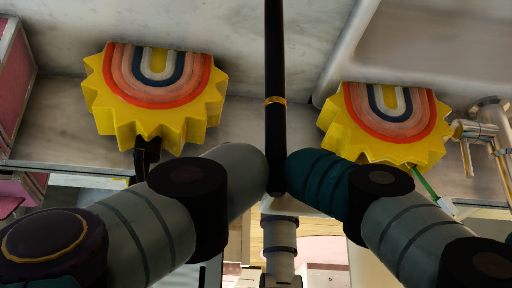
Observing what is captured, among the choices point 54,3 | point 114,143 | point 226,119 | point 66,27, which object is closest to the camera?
point 54,3

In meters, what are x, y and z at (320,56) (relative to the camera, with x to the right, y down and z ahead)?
(0.079, -0.107, 0.526)

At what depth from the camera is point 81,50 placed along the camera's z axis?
52.2 centimetres

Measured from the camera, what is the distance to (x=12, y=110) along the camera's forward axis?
0.485 metres

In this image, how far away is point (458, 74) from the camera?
546 mm

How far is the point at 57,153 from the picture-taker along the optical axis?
1.671ft

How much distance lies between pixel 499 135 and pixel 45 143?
560 millimetres

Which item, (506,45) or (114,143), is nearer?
(114,143)

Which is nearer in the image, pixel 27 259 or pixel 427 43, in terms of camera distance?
pixel 27 259

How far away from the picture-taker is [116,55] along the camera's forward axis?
0.493 metres

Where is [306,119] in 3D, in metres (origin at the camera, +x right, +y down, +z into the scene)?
(0.070, -0.034, 0.596)

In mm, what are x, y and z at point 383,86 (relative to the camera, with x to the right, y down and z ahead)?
(161, -73, 545)

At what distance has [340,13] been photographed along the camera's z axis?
18.34 inches

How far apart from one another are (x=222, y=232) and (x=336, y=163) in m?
0.056

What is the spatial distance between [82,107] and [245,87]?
21.0 centimetres

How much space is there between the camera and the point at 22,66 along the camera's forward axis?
50.0 cm

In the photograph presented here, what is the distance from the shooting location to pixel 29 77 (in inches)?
20.69

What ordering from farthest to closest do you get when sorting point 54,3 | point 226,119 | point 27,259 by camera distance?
1. point 226,119
2. point 54,3
3. point 27,259

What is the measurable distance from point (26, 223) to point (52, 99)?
0.461m

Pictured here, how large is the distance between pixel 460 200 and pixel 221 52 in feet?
1.223

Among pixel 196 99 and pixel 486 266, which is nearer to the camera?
pixel 486 266

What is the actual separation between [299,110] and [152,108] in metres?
0.218

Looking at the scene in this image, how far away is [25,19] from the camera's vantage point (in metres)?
0.479
